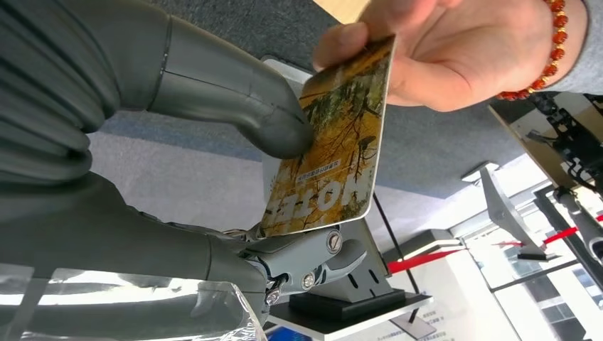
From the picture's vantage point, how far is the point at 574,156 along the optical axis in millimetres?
1648

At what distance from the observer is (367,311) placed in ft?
3.029

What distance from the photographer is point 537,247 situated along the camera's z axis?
3.012 metres

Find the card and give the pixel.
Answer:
[331,142]
